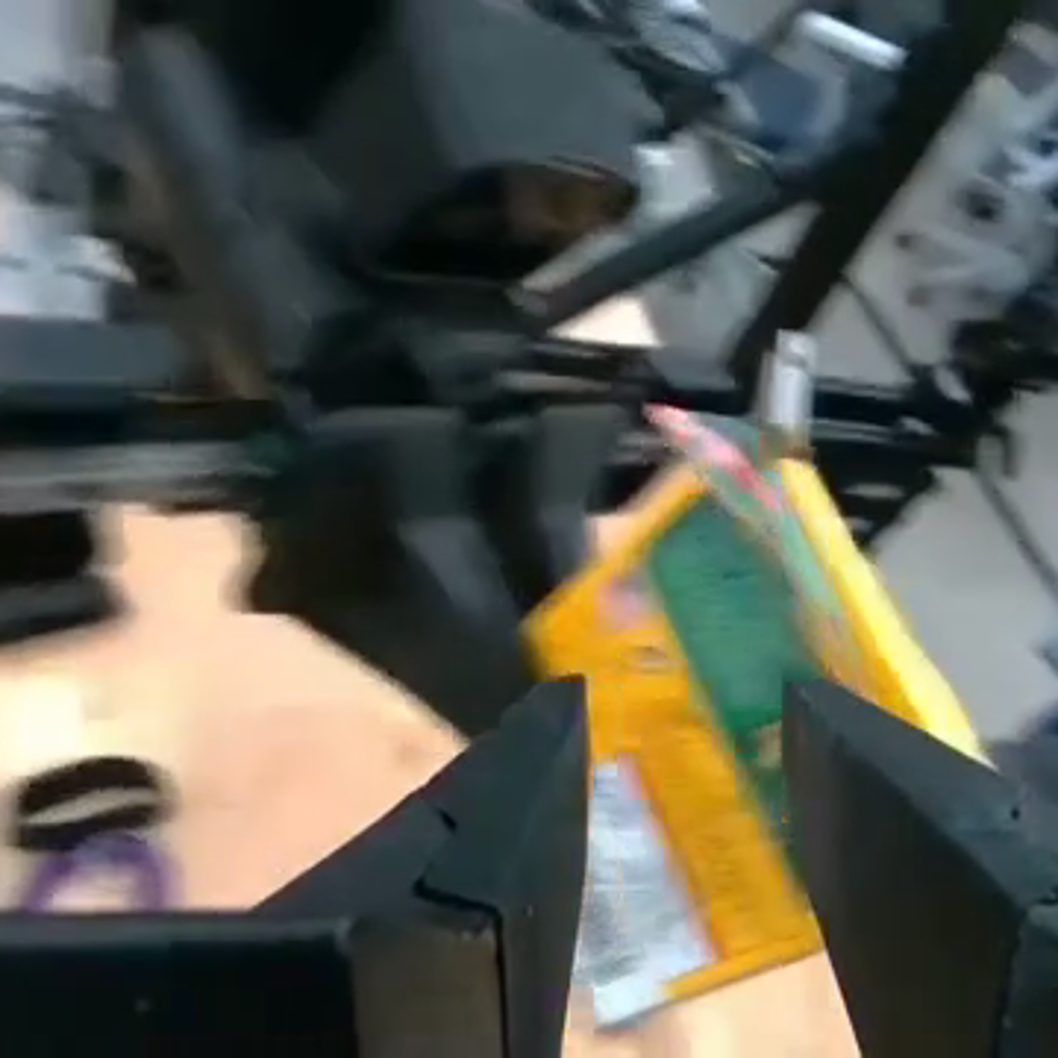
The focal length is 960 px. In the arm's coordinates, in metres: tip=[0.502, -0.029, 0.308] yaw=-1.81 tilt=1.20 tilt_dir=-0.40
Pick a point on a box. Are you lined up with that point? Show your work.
Box: at (718, 692)
Spot straight below the gripper: below the picture
Gap right in the picture: about 0.018 m
Gap up in the picture: about 0.024 m
Picture right, in the arm's axes = (cos(yaw), sin(yaw)) = (cos(-1.81), sin(-1.81)) = (-0.237, -0.972)
Picture up, in the arm's axes = (-sin(yaw), cos(yaw)) = (0.972, -0.237)
Move = gap right * picture right + gap up * picture up = 0.018 * (-0.237, -0.972) + 0.024 * (0.972, -0.237) = (0.019, -0.023) m
Target = tip + move = (0.502, -0.029) + (0.019, -0.023) = (0.521, -0.052) m
Length of the move = sqrt(0.019^2 + (-0.023)^2) = 0.030 m
Lined up (within 0.02 m)? 0.030 >= 0.02, so no
